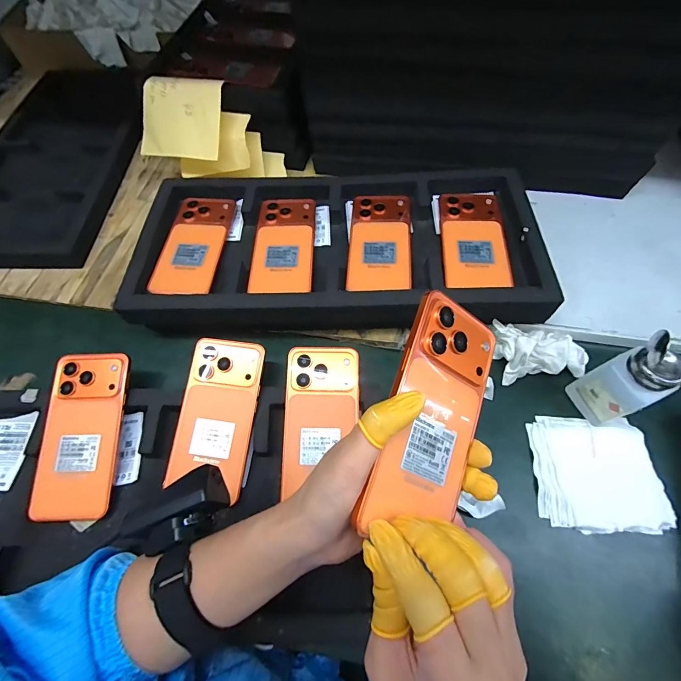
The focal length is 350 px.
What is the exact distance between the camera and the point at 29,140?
0.636m

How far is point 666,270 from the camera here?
47.3 cm

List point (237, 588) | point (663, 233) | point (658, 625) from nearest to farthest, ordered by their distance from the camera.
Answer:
point (237, 588) < point (658, 625) < point (663, 233)

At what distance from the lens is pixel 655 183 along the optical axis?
0.555m

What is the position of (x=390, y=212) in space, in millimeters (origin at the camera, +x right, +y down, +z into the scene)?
(65, -166, 462)

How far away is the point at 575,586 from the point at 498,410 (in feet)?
0.566

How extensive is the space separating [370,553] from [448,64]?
0.540m

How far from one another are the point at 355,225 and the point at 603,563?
1.455 ft

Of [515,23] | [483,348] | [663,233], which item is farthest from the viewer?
[663,233]

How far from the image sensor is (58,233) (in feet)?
1.705

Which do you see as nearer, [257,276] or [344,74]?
[257,276]

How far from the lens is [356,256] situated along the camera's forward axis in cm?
42.9

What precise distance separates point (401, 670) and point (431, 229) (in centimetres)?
42.1

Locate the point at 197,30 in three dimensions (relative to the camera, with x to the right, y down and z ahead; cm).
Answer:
(-24.5, -53.1, 60.8)

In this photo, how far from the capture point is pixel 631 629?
1.018 feet

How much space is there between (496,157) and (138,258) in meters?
0.506

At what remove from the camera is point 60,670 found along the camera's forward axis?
0.198 meters

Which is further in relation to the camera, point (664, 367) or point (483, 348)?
point (664, 367)

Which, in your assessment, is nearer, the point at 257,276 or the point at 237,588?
the point at 237,588

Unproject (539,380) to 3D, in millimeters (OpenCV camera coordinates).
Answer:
(238, 48, 423)

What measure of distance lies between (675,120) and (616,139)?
0.059 meters

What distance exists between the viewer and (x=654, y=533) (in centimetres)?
34.5

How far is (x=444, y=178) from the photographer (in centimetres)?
46.8
